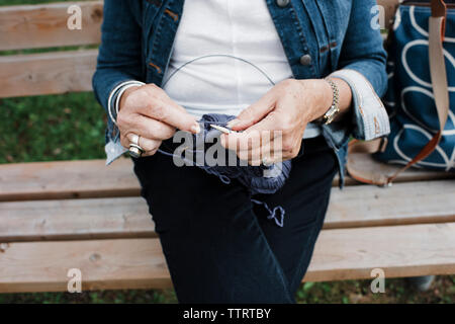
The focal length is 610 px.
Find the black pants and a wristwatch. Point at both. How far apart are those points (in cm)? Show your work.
Black pants: at (238, 228), depth ~ 82.2 cm
Wristwatch: at (333, 106), depth ~ 83.3 cm
Gap in the image plane ~ 21.1 cm
Depth gap = 83.3 - 82.2 = 1.1 cm
Distance = sqrt(gap in the image plane**2 + depth gap**2) = sqrt(21.1**2 + 1.1**2) = 21.1 cm
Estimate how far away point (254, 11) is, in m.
0.818
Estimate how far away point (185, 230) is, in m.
0.829
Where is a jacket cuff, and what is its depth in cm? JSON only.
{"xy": [112, 128], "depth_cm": 89.4}
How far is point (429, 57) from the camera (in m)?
0.937
